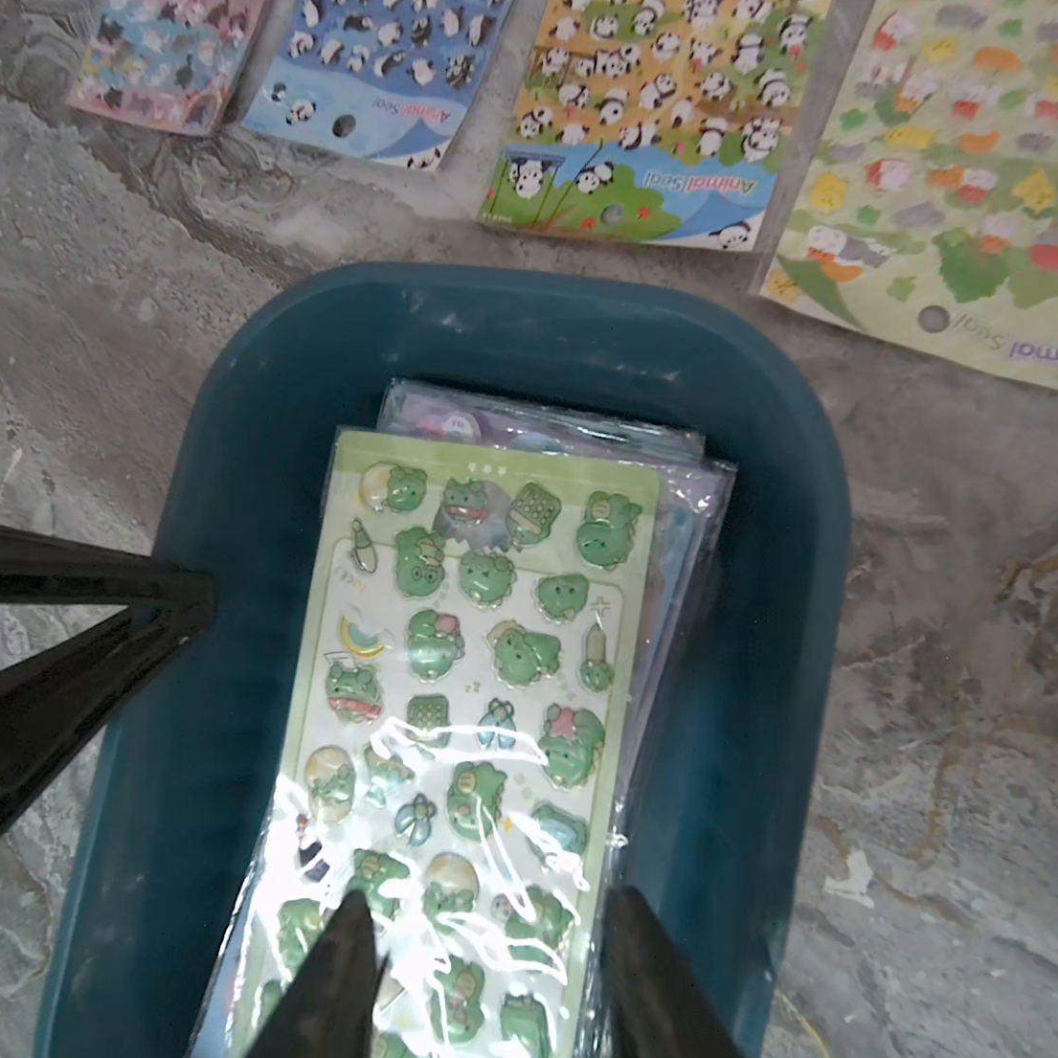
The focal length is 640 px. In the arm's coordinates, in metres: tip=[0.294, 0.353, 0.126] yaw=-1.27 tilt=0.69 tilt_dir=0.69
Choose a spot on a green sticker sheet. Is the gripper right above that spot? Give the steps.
Green sticker sheet: pixel (453, 734)
Where the gripper would land: (592, 822)
Error right in the picture ≈ -0.038 m
Error up in the picture ≈ 0.020 m
Picture right, in the arm's axes = (cos(yaw), sin(yaw)) = (cos(-1.27), sin(-1.27)) = (0.296, -0.955)
Picture up, in the arm's axes = (-sin(yaw), cos(yaw)) = (0.955, 0.296)
Move = error right · picture right + error up · picture up = -0.038 · (0.296, -0.955) + 0.020 · (0.955, 0.296) = (0.008, 0.042) m
Goal = tip + move = (0.294, 0.353) + (0.008, 0.042) = (0.302, 0.395) m
Length of the move = √(0.008² + 0.042²) = 0.043 m
Lined up (within 0.02 m)? 0.043 ≥ 0.02, so no
